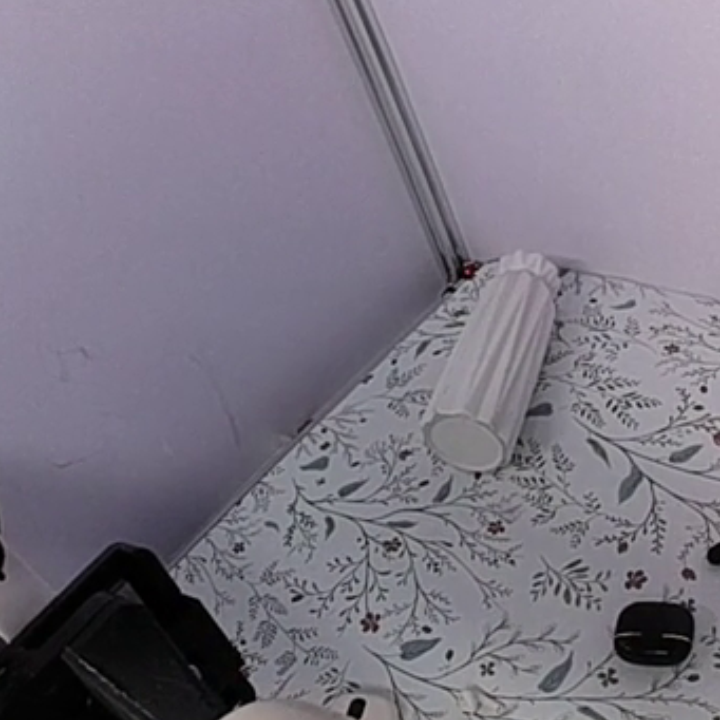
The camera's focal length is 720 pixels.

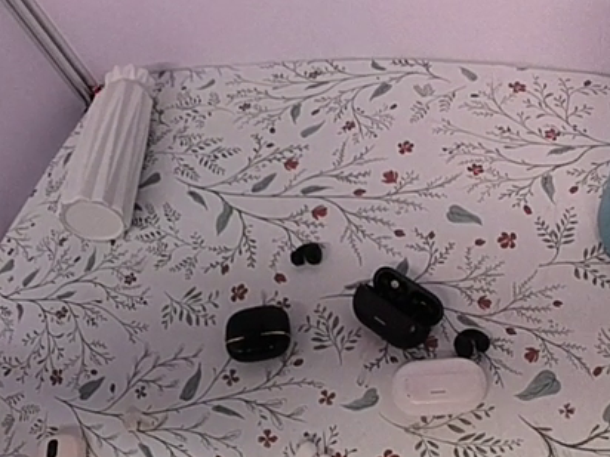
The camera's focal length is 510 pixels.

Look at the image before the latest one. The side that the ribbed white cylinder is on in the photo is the right.
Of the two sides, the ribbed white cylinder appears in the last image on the left.
